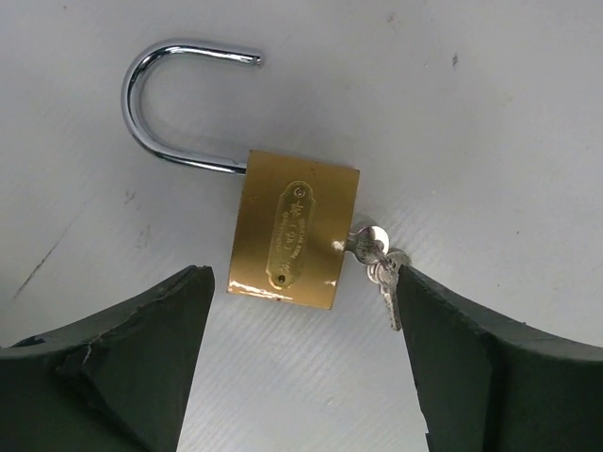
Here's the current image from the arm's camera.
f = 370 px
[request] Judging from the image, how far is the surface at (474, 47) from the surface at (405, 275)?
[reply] ~114 millimetres.
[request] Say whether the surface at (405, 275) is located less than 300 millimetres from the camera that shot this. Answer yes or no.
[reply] Yes.
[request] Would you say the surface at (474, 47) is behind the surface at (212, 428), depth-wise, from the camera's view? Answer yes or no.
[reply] No.
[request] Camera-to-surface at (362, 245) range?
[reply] ~181 millimetres.
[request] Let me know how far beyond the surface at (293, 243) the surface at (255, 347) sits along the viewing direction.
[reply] ~26 millimetres.
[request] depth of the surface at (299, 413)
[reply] ~198 millimetres.
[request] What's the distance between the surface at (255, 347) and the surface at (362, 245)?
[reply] ~76 millimetres.
